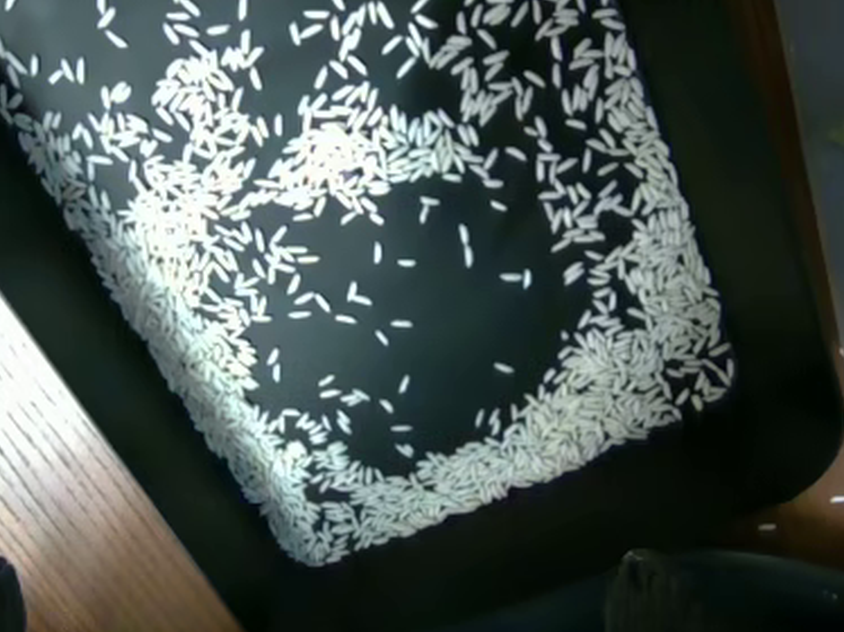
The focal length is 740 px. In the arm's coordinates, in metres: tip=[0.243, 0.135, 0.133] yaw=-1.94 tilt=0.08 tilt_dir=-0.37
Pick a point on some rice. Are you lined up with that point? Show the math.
Rice: pixel (357, 174)
Going straight down, the gripper lands at: (317, 277)
Error right in the picture ≈ 0.011 m
Error up in the picture ≈ 0.031 m
Picture right, in the arm's axes = (cos(yaw), sin(yaw)) = (cos(-1.94), sin(-1.94)) = (-0.361, -0.933)
Picture up, in the arm's axes = (-sin(yaw), cos(yaw)) = (0.933, -0.361)
Move = error right × picture right + error up × picture up = 0.011 × (-0.361, -0.933) + 0.031 × (0.933, -0.361) = (0.025, -0.021) m
Target = tip + move = (0.243, 0.135) + (0.025, -0.021) = (0.268, 0.114) m
Length of the move = √(0.025² + (-0.021)²) = 0.033 m
Lined up (within 0.02 m)? 0.033 ≥ 0.02, so no
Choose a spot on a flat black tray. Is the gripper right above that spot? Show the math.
Flat black tray: pixel (784, 457)
Going straight down, the gripper lands at: (317, 277)
Error right in the picture ≈ 0.138 m
Error up in the picture ≈ -0.045 m
Picture right, in the arm's axes = (cos(yaw), sin(yaw)) = (cos(-1.94), sin(-1.94)) = (-0.361, -0.933)
Picture up, in the arm's axes = (-sin(yaw), cos(yaw)) = (0.933, -0.361)
Move = error right × picture right + error up × picture up = 0.138 × (-0.361, -0.933) + (-0.045) × (0.933, -0.361) = (-0.092, -0.113) m
Target = tip + move = (0.243, 0.135) + (-0.092, -0.113) = (0.151, 0.022) m
Length of the move = √((-0.092)² + (-0.113)²) = 0.146 m
Lined up (within 0.02 m)? 0.146 ≥ 0.02, so no
